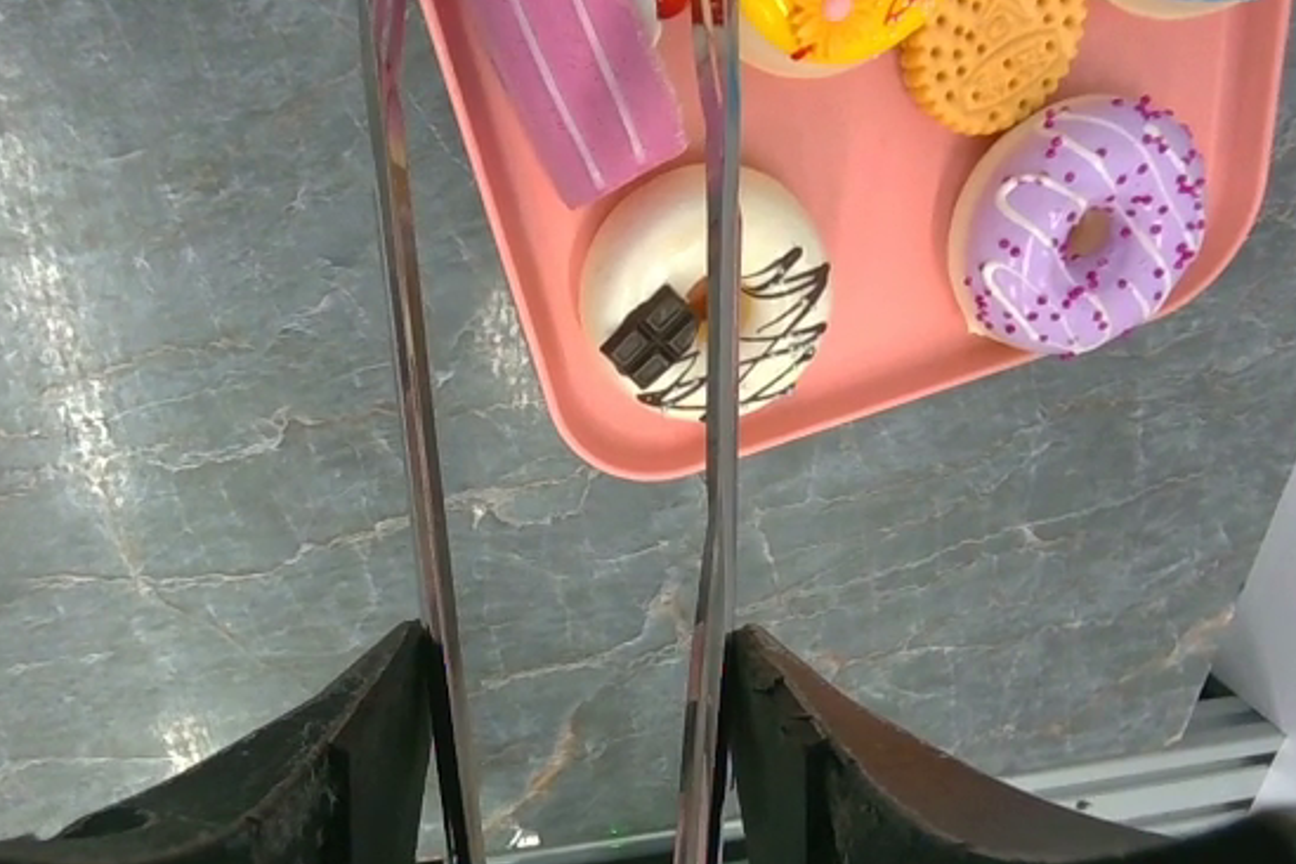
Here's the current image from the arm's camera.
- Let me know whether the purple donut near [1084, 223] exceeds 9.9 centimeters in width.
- nope
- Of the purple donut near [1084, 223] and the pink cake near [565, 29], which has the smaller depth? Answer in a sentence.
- That would be the pink cake.
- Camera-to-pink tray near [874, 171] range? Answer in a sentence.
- The depth is 25.6 centimeters.
